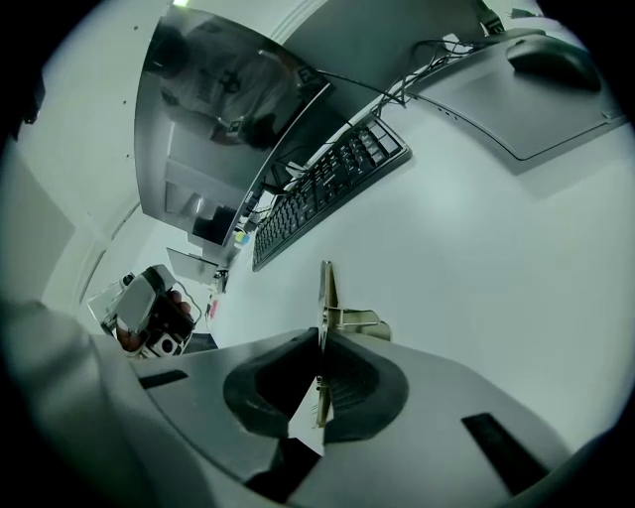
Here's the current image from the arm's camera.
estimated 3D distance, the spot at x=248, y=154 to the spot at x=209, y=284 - 138.1 centimetres
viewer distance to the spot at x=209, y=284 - 121.2 centimetres
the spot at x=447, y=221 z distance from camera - 9.9 centimetres
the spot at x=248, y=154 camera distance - 27.2 centimetres
